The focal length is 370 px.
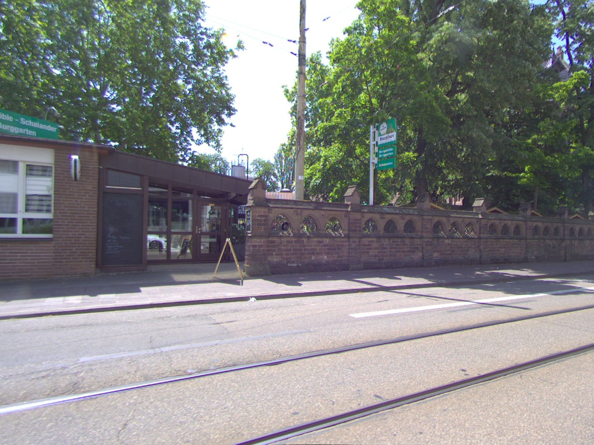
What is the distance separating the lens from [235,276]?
1022 centimetres

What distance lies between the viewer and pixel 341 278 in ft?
33.9

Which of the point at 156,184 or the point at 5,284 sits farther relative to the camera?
the point at 156,184

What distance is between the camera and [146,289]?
8358 mm

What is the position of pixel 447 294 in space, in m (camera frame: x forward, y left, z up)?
(8.62, -3.65, -1.67)

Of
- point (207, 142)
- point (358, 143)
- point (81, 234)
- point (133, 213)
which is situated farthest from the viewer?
point (207, 142)

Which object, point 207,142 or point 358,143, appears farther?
point 207,142

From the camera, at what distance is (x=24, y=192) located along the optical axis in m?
9.95

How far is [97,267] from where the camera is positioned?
1051cm

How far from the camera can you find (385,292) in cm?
874

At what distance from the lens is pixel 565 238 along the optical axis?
1902 centimetres

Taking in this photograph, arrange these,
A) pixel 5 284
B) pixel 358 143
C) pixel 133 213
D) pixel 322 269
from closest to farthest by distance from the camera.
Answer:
pixel 5 284 → pixel 133 213 → pixel 322 269 → pixel 358 143

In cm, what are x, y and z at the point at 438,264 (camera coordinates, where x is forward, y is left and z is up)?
(1403, -555, -160)

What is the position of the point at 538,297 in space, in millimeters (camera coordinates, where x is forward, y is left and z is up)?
(8038, -5545, -1656)

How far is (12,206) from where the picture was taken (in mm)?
9783

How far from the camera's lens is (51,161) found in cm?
996

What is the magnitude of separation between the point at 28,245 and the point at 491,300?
11.1 metres

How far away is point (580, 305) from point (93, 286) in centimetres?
1051

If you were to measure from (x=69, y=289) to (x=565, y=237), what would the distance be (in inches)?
880

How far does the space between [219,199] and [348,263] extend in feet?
16.5

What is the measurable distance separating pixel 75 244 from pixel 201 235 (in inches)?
182

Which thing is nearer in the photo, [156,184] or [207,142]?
[156,184]

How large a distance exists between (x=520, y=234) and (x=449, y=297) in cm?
1185
